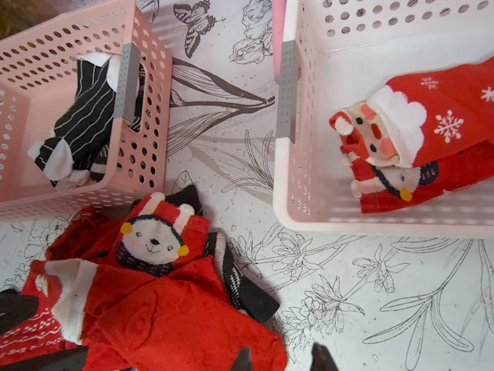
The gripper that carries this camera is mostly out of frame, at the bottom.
Lining up the fingers on the white basket at [286, 158] means moving them 0.002 m to the right and 0.029 m up.
The axial distance from the jaws to the white basket at [286, 158] is 0.131 m.
